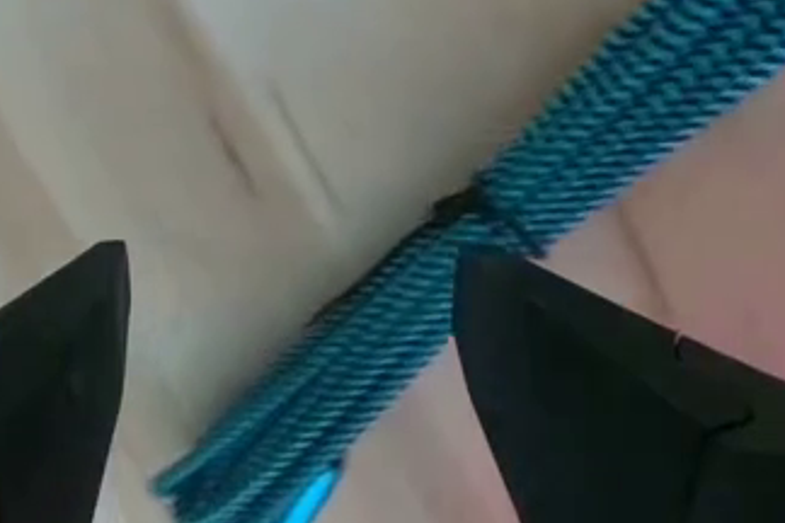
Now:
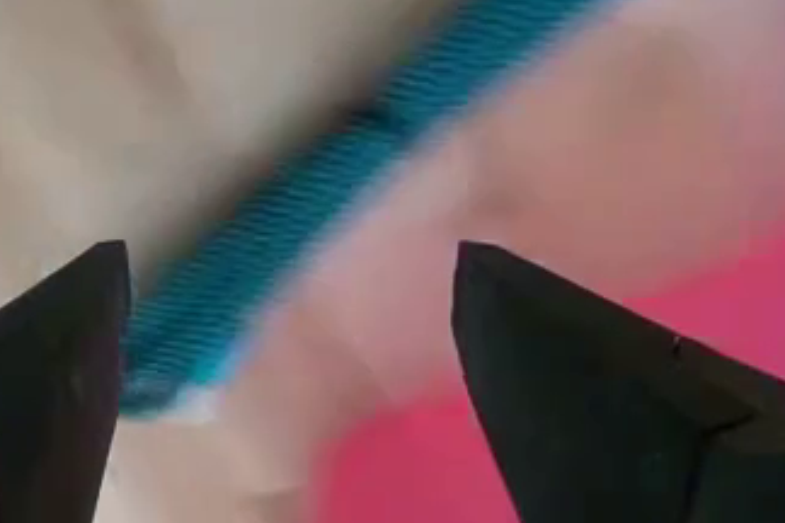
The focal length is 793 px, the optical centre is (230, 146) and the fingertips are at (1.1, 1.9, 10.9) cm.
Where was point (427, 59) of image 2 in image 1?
[537, 139]
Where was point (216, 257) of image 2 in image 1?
[298, 366]
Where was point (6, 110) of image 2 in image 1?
[89, 207]
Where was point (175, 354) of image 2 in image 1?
[251, 492]
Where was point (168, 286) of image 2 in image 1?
[247, 400]
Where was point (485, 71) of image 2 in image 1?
[617, 148]
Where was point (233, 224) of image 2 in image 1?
[315, 330]
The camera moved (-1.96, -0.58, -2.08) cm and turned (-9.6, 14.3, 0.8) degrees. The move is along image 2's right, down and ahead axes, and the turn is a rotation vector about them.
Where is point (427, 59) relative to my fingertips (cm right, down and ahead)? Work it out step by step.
In image 1: (537, 139)
Lens distortion: small
With the camera's turn undone = (537, 139) rotated by (9.6, -14.3, -0.8) degrees = (327, 6)
Disparity in x = 327 - 427 = -100 px
Pixels from centre = 327 - 230 = 97 px
Depth = (focal length · move right - pixels from centre · move ahead) / disparity = (793 · (-1.96) - 97 · (-2.08)) / (-100) = (-1554.28 - (-201.76)) / (-100) = -1352.52 / (-100) = 13.5 cm
Right of the camera = (x - centre x) · depth / focal length = (427 - 230) · 13.5 / 793 = 3.4 cm
Down from the camera = (y - centre y) · depth / focal length = (59 - 146) · 13.5 / 793 = -1.5 cm
Offset = (right, down, depth) - fingertips = (3.4, -1.5, 13.5) - (1.1, 1.9, 10.9) = (2.3, -3.4, 2.6) cm
Between the fingers? no
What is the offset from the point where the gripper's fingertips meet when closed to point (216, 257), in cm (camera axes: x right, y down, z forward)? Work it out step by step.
In image 1: (298, 366)
Lens distortion: small
With the camera's turn undone = (298, 366) rotated by (9.6, -14.3, -0.8) degrees = (101, 229)
Disparity in x = 101 - 216 = -115 px
Pixels from centre = 101 - 230 = -129 px
Depth = (focal length · move right - pixels from centre · move ahead) / disparity = (793 · (-1.96) - (-129) · (-2.08)) / (-115) = (-1554.28 - 268.32) / (-115) = -1822.6 / (-115) = 15.8 cm
Right of the camera = (x - centre x) · depth / focal length = (216 - 230) · 15.8 / 793 = -0.3 cm
Down from the camera = (y - centre y) · depth / focal length = (257 - 146) · 15.8 / 793 = 2.2 cm
Offset = (right, down, depth) - fingertips = (-0.3, 2.2, 15.8) - (1.1, 1.9, 10.9) = (-1.4, 0.3, 4.9) cm
Between the fingers? no
